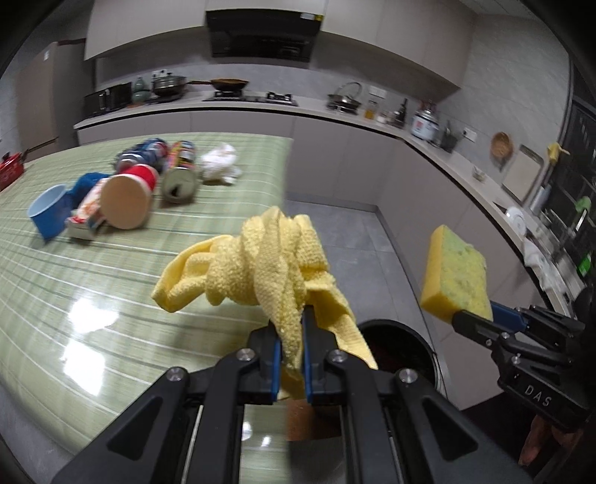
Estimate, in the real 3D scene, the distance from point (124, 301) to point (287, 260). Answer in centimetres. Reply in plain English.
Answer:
distance from point (124, 301) to point (287, 260) is roughly 16.6 centimetres
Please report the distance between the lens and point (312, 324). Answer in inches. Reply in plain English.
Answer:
The z-distance from the camera to point (312, 324) is 3.8 inches.
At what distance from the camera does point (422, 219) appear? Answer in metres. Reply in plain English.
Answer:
The z-distance from the camera to point (422, 219) is 1.287 metres.
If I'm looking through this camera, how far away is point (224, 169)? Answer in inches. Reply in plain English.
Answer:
Point (224, 169) sits 12.4 inches from the camera.
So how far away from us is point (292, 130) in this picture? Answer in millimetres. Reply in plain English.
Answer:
Looking through the camera, point (292, 130) is about 1475 millimetres away.
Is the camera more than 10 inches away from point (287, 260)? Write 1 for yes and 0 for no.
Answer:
0
